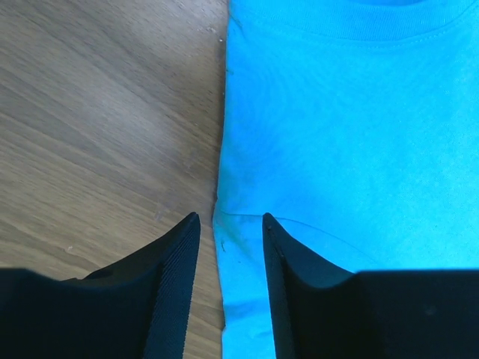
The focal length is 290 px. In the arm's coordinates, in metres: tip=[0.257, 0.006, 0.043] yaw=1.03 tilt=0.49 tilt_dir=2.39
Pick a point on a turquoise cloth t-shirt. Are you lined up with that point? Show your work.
Turquoise cloth t-shirt: at (352, 134)
Spot straight below the gripper: (225, 193)
Offset right in the picture ~ 0.075 m
Offset up in the picture ~ 0.034 m
Picture right, in the arm's axes = (cos(yaw), sin(yaw)) = (cos(1.03), sin(1.03)) = (0.515, 0.857)
Picture up, in the arm's axes = (-sin(yaw), cos(yaw)) = (-0.857, 0.515)
Move = offset right * picture right + offset up * picture up = 0.075 * (0.515, 0.857) + 0.034 * (-0.857, 0.515) = (0.009, 0.082) m
Goal = tip + move = (0.257, 0.006) + (0.009, 0.082) = (0.266, 0.088) m
Length of the move = sqrt(0.009**2 + 0.082**2) = 0.082 m
Lined up (within 0.02 m)? 0.082 >= 0.02, so no
